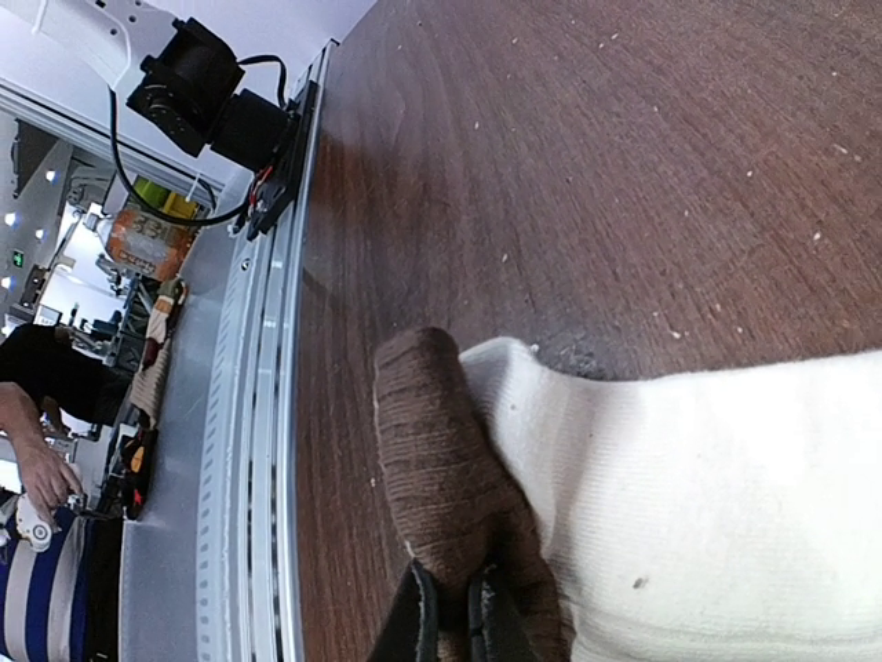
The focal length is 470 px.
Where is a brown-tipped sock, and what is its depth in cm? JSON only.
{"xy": [460, 513], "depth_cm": 8.6}
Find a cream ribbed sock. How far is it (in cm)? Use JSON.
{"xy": [706, 504], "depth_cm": 7.1}
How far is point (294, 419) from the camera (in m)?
0.201
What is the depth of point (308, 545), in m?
0.161
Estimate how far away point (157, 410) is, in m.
0.461
